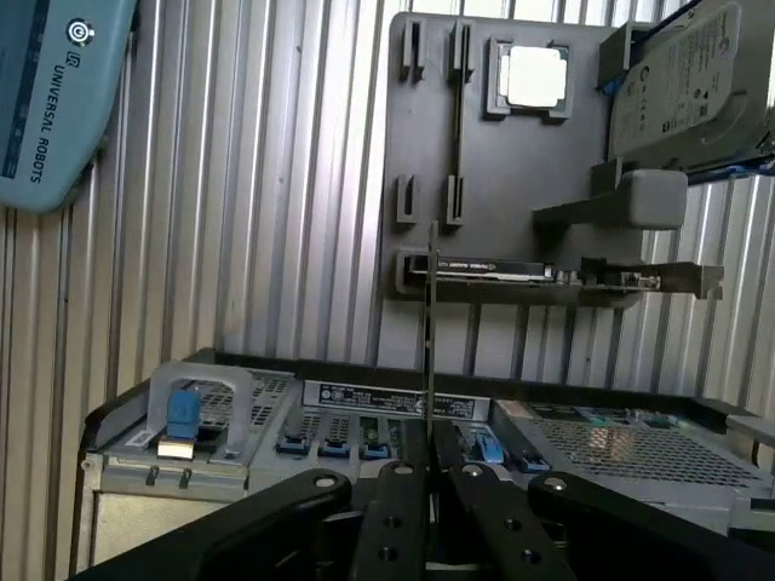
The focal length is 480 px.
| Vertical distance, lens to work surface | 37.3 centimeters |
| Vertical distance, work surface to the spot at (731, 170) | 13.4 centimeters |
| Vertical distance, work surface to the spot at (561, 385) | 1.7 centimeters |
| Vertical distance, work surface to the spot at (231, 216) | 0.0 centimeters |
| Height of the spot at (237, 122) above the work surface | 0.0 centimeters |
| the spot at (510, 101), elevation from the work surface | 2.3 centimeters |
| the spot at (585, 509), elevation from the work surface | 28.7 centimeters |
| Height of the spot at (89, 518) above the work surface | 16.5 centimeters |
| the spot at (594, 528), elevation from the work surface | 28.8 centimeters |
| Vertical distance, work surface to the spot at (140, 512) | 16.5 centimeters |
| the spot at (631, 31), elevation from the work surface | 4.8 centimeters |
